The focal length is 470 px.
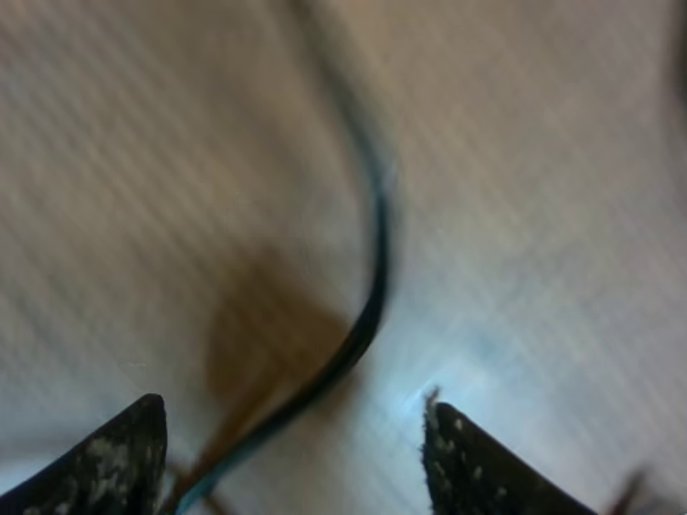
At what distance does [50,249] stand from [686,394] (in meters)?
0.177

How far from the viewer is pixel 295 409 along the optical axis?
118 millimetres

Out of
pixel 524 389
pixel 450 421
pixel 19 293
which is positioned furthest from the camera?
pixel 524 389

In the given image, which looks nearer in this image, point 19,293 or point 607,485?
point 19,293

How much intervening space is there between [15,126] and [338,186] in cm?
8.0

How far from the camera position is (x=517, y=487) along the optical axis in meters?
0.063

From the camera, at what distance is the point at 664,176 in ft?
0.458

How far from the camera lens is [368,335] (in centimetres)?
12.2

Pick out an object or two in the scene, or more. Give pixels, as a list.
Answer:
- cable (375, 258)

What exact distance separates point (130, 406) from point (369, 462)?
67 millimetres

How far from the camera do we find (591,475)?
5.35 inches

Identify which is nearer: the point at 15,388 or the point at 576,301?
the point at 15,388

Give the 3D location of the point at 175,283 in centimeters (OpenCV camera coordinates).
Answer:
(-4.2, 0.7, 11.2)

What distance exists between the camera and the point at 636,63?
0.137 meters

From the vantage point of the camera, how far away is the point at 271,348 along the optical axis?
0.117 m

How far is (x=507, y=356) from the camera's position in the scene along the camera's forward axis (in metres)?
0.130

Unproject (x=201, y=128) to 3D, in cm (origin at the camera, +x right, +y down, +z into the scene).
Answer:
(-3.6, -3.2, 11.3)

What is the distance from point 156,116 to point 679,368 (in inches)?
6.28
